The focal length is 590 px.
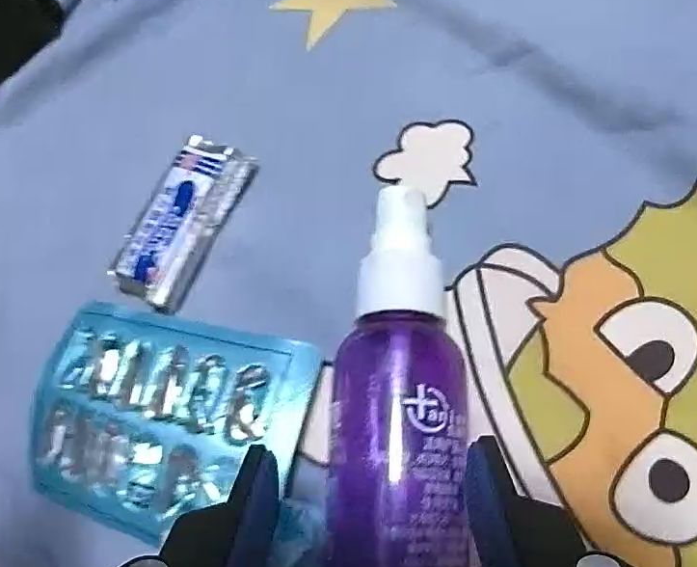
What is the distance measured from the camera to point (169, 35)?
0.23 m

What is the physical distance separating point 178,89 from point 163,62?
2.1 centimetres

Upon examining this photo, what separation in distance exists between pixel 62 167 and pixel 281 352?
0.454ft

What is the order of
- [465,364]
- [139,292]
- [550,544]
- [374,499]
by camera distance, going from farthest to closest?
[139,292], [465,364], [374,499], [550,544]

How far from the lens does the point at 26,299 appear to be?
0.671 feet

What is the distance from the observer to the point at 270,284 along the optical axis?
0.18 meters

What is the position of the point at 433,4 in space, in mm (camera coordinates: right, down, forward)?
(29, -99, 192)

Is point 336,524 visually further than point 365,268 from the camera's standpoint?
No

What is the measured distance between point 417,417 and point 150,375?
8.7cm

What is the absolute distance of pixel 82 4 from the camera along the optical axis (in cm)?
26.8

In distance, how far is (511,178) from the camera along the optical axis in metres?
0.16

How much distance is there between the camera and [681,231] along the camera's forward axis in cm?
14.2

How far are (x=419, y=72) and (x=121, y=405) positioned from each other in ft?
0.46

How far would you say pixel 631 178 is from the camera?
15.1 cm

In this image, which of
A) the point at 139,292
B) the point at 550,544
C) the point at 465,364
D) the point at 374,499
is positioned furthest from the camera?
the point at 139,292

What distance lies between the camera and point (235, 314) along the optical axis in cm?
17.7

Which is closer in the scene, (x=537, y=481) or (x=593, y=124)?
(x=537, y=481)

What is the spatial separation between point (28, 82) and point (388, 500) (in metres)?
0.26

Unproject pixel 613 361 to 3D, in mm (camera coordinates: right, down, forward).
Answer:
(66, 19, 137)

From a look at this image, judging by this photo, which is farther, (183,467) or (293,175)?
(293,175)

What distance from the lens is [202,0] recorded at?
0.761 feet

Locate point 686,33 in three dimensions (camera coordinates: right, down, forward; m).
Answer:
(0.108, -0.083, 0.158)

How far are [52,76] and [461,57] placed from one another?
19.4 centimetres
